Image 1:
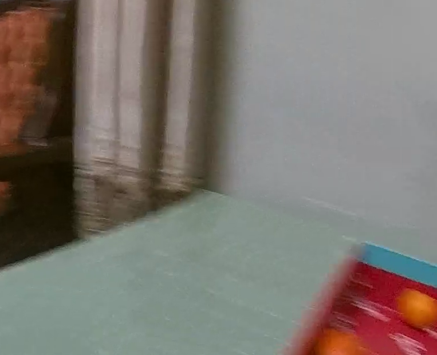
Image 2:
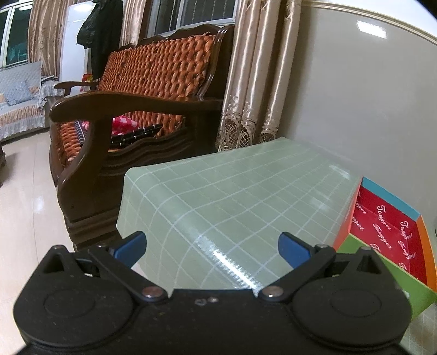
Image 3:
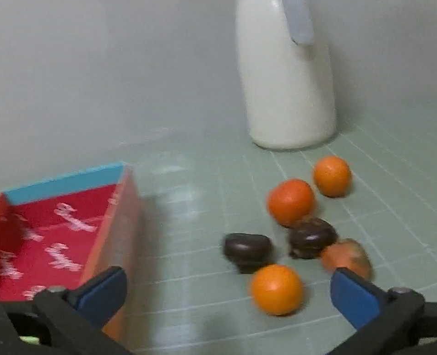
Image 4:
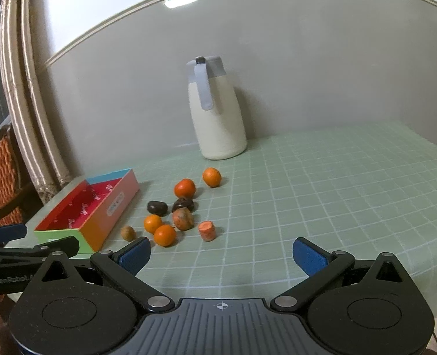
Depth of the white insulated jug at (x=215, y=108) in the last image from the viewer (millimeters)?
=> 483 mm
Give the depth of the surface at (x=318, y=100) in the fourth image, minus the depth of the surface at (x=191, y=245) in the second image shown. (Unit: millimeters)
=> 363 mm
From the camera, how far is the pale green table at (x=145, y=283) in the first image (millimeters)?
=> 380 mm
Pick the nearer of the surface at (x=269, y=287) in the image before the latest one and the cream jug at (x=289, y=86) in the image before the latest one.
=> the surface at (x=269, y=287) in the image before the latest one
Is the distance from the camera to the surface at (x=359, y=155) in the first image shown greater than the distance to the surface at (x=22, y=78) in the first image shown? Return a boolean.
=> false
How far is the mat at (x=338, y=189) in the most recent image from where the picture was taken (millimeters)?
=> 319 mm
